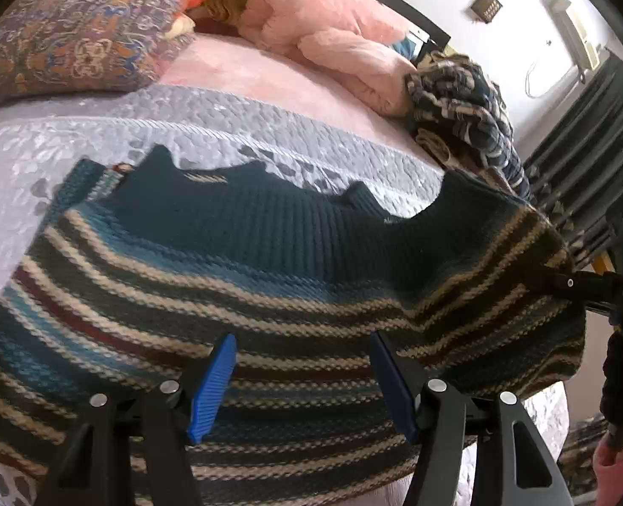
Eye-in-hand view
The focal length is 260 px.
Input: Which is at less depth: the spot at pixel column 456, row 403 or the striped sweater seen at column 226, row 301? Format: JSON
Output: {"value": "spot at pixel column 456, row 403"}
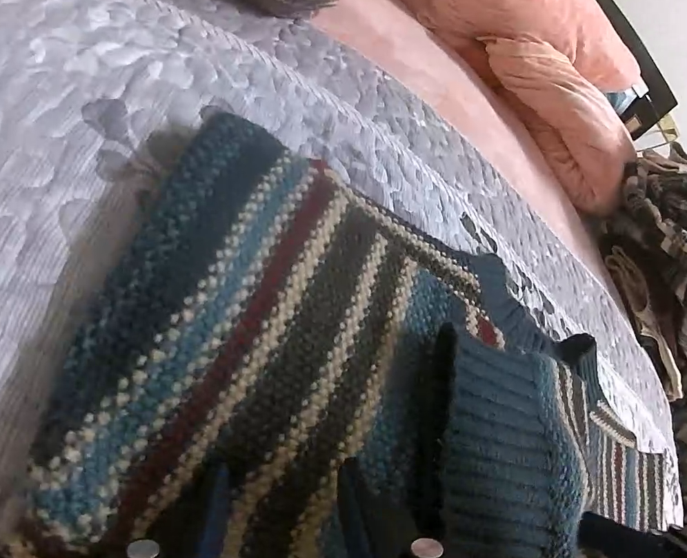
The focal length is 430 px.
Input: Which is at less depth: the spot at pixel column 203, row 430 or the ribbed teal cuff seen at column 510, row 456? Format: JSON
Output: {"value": "spot at pixel column 203, row 430"}
